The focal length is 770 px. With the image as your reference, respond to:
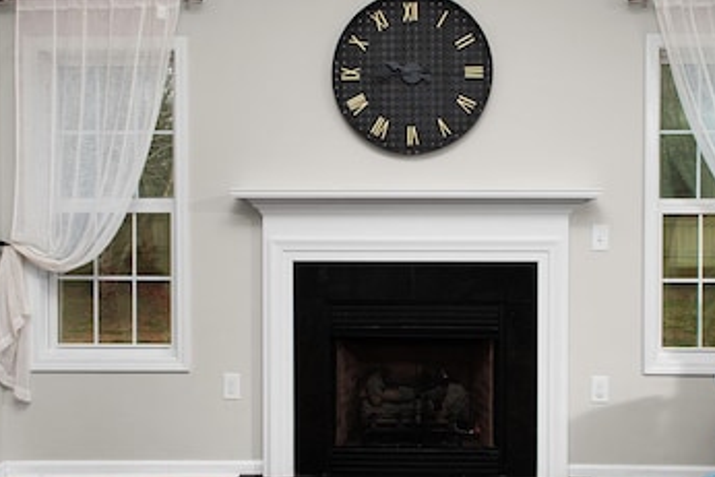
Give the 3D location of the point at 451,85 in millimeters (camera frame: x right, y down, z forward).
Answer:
(445, -719, 3663)

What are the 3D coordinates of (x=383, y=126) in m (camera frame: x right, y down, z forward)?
(0.12, -0.53, 3.67)

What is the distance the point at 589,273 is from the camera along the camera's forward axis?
12.0 feet

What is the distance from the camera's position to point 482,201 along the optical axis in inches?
140

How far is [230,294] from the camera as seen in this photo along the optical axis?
146 inches

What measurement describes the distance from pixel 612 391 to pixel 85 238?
260 cm

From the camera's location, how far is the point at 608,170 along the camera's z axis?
3658mm

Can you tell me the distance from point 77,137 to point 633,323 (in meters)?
2.78

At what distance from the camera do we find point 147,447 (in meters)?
3.70

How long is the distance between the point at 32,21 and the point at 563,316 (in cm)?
287

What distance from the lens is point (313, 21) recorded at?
373cm

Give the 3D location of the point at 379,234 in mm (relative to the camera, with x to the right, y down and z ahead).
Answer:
(103, -17, 3621)

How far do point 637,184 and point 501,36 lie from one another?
0.96m

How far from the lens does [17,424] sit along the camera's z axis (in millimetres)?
3705

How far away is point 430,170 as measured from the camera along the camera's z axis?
369 centimetres

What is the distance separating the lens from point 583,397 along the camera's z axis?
3.63 metres

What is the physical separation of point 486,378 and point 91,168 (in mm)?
2138

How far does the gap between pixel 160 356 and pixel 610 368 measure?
7.14ft
